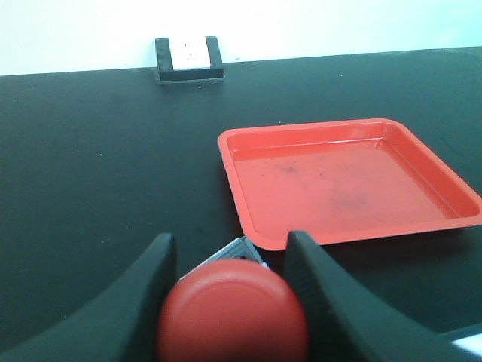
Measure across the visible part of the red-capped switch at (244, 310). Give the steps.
Real span ≈ 3.6 cm
Opposite edges: (162, 310), (302, 310)
Apparent span = 302 − 162 = 140 px
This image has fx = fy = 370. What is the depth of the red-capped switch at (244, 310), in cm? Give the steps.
Depth = focal length × real span ÷ apparent span = 370 × 3.6 ÷ 140 = 9.5 cm
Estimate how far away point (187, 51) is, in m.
0.852
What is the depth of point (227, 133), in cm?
61.6
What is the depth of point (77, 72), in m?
0.866
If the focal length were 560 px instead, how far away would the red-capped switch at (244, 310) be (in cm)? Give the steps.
Depth = focal length × real span ÷ apparent span = 560 × 3.6 ÷ 140 = 14.4 cm
